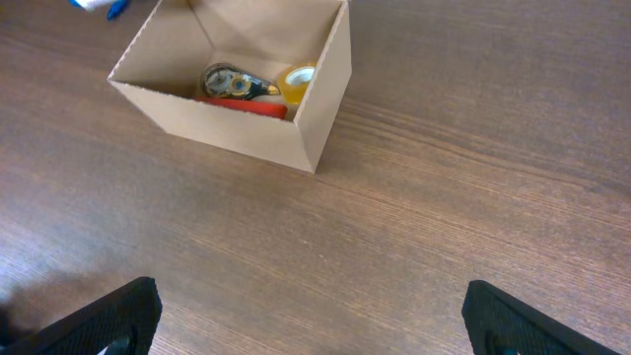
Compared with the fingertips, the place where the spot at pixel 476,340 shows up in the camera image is lower.
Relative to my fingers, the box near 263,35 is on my left.
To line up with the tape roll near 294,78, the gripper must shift left.
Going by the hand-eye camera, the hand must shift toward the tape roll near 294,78 up.
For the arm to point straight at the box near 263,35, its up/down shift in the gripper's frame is 7 centimeters up.
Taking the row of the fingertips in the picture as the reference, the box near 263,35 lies above it.
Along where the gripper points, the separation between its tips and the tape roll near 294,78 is 30 centimeters.
